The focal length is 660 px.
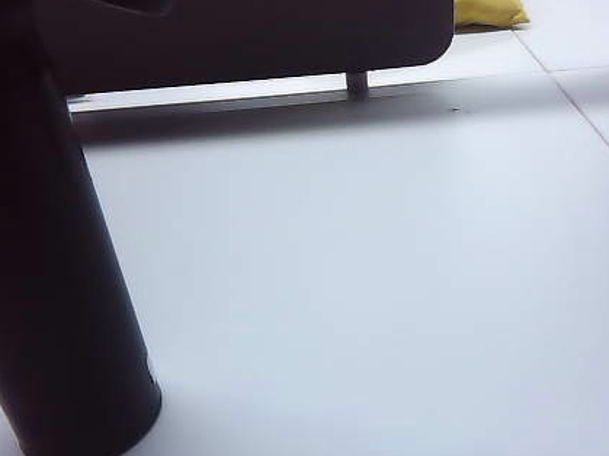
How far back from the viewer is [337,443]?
0.934ft

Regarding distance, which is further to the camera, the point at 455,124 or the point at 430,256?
the point at 455,124

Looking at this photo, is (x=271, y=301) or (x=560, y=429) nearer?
(x=560, y=429)

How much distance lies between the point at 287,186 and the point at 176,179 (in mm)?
100

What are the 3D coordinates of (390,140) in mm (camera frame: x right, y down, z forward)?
(76, -77, 584)

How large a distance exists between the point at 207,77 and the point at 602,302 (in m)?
0.49

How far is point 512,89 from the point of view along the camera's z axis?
2.175 feet

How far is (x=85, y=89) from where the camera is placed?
2.372 ft

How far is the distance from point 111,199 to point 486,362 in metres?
0.34

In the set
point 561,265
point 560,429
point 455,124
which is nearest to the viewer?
point 560,429

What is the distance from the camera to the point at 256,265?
1.401ft

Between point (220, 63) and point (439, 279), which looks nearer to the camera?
point (439, 279)

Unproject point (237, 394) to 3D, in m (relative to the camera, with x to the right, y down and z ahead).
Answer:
(-0.033, 0.081, 0.321)

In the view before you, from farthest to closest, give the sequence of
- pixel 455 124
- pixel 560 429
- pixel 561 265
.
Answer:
pixel 455 124, pixel 561 265, pixel 560 429

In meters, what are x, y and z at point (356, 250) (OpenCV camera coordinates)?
(0.034, 0.015, 0.426)

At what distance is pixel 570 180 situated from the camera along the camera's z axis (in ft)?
1.56

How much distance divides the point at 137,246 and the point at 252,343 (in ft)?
0.49

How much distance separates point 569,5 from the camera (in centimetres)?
94.2

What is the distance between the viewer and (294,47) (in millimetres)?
685

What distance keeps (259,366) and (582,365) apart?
0.16m

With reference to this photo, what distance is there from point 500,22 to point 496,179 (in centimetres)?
45.6

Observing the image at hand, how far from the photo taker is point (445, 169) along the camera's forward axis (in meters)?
0.52

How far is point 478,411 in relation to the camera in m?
0.29
